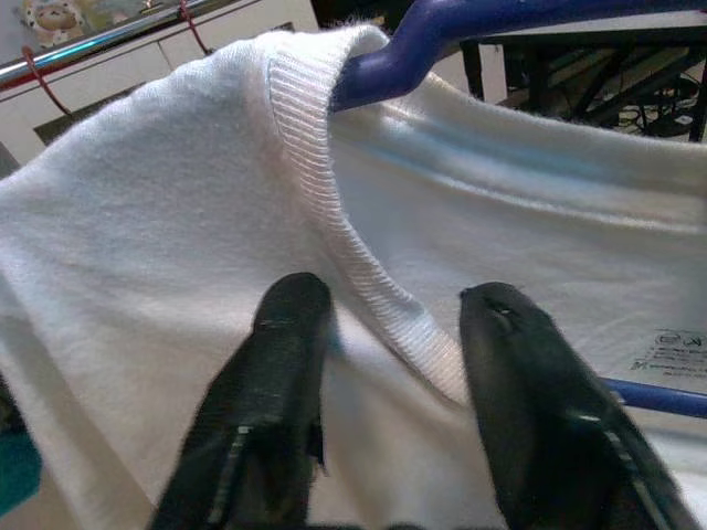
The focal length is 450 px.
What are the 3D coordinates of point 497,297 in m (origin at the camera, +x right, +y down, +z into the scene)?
(0.026, 0.006, 0.085)

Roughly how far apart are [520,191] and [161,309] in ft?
0.305

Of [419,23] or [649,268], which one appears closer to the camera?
[419,23]

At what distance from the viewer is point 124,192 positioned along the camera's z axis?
0.100 meters

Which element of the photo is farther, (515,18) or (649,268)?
(649,268)

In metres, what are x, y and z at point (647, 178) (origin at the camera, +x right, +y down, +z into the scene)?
(0.060, -0.018, 0.093)

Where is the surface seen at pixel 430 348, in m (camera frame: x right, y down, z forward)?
(0.016, 0.019, 0.101)

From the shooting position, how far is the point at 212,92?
0.082 metres

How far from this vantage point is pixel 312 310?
0.086m

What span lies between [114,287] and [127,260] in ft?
0.033

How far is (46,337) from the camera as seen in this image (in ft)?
0.402

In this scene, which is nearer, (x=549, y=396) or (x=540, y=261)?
(x=549, y=396)

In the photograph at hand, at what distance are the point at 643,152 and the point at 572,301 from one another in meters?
0.041

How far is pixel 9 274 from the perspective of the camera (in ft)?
0.374

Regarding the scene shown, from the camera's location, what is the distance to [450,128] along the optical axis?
0.305 ft

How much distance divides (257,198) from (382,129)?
30 mm

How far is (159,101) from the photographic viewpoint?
0.276 ft

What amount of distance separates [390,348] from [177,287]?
56 millimetres

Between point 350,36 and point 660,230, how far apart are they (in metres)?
0.078

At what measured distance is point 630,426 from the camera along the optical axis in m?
0.062

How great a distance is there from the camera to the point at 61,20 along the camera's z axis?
944mm
